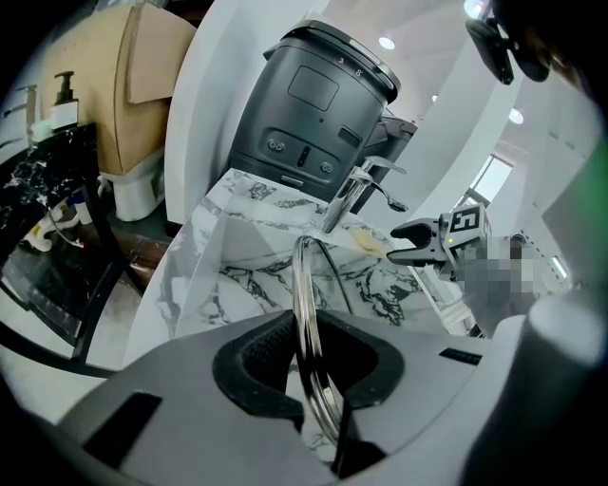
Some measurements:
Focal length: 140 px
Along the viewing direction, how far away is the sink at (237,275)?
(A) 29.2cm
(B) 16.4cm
A
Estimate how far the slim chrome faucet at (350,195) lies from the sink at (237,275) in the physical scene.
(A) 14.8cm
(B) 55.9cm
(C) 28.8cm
C
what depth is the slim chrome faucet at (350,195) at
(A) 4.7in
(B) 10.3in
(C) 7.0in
B
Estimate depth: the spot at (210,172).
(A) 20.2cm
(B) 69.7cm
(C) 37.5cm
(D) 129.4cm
B
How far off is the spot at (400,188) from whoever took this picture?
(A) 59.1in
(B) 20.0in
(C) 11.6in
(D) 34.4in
B
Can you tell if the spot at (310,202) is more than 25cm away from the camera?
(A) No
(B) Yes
B
